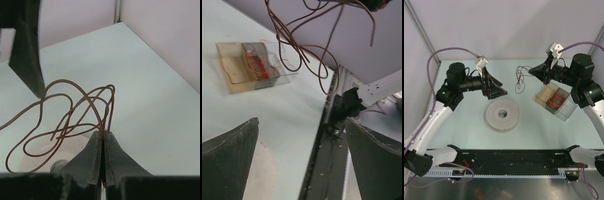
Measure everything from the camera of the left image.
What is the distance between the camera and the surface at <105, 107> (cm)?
66.6
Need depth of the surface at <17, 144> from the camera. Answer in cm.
59.1
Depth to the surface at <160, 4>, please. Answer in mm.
733
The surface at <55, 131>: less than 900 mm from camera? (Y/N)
Y
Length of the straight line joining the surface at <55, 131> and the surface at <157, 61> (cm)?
46.5
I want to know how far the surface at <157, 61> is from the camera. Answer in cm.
80.5
